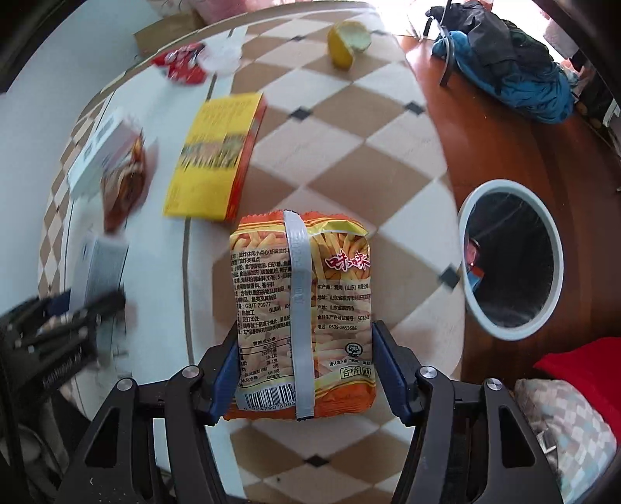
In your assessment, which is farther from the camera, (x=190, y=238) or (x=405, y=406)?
(x=190, y=238)

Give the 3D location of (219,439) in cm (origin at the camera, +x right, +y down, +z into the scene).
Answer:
(-6.6, 13.1, 13.3)

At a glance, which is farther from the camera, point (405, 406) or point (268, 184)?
point (268, 184)

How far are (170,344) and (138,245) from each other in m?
0.084

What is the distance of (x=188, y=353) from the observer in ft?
0.468

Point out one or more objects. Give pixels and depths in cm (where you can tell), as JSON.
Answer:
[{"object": "red cushion", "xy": [582, 365]}, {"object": "orange peel", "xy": [345, 42]}, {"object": "white-rimmed trash bin", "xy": [509, 259], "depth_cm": 38.7}, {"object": "orange snack bag", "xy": [303, 310], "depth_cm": 9.8}]

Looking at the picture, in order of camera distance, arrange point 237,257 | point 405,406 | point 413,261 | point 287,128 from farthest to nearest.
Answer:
1. point 287,128
2. point 413,261
3. point 237,257
4. point 405,406

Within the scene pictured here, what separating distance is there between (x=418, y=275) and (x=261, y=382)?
9.9 centimetres

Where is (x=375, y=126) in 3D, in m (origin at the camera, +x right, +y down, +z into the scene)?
(0.045, -0.092, 0.138)

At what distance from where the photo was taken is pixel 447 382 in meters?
0.067

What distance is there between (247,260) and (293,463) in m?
0.145

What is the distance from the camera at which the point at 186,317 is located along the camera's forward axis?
0.145 metres

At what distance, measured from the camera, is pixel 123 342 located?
0.154 meters

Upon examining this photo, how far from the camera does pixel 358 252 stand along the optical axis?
0.103 metres

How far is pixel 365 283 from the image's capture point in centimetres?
10.4

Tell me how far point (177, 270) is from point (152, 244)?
0.117 feet

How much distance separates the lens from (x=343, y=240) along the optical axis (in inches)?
4.01

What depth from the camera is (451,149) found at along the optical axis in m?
0.555
